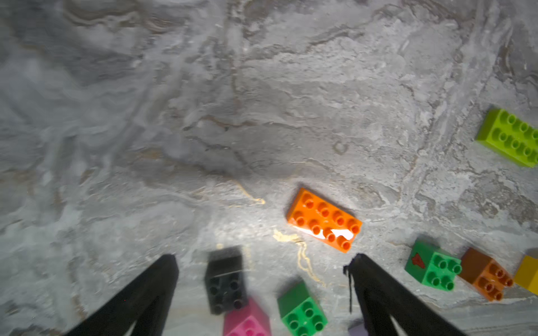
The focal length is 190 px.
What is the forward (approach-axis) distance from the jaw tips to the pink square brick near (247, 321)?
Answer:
25mm
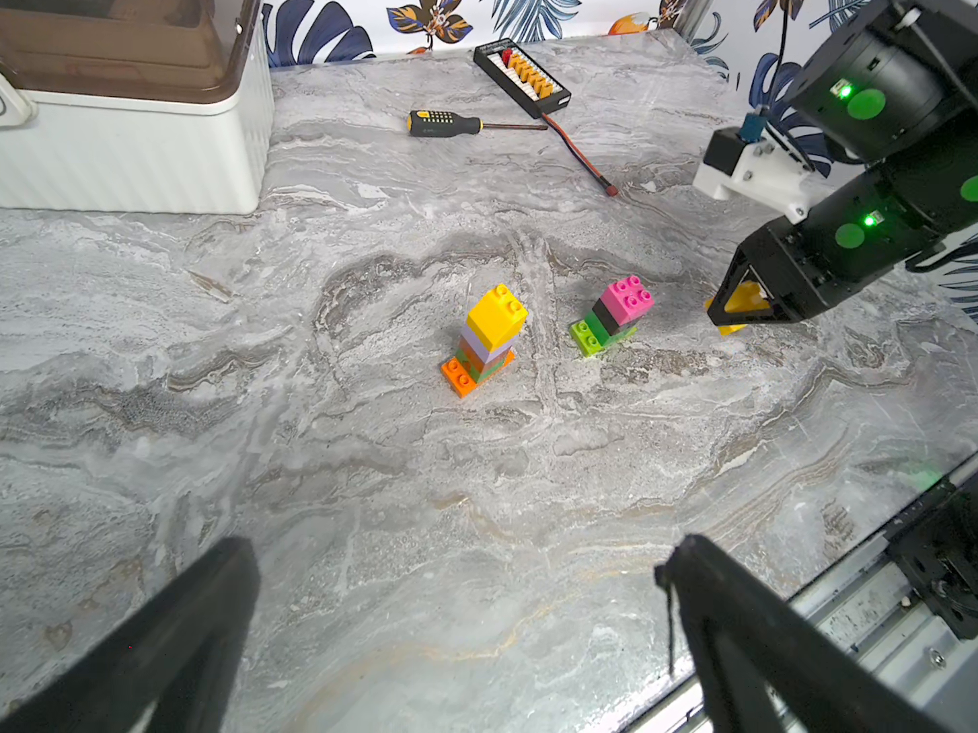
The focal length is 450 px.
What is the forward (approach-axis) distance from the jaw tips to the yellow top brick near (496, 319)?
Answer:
237mm
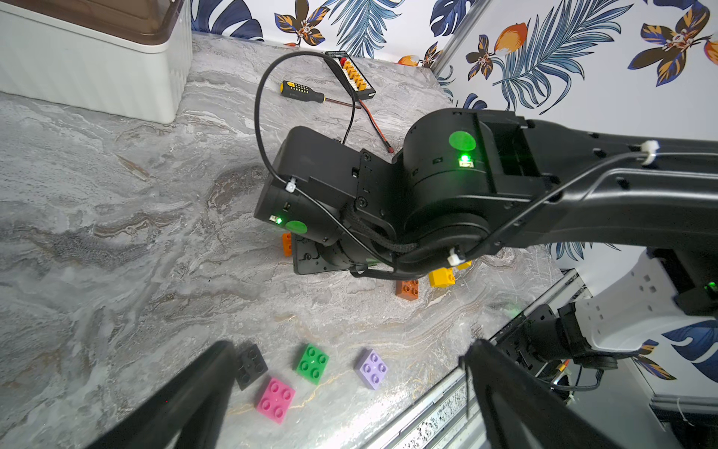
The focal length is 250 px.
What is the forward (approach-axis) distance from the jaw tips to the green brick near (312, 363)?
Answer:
135mm
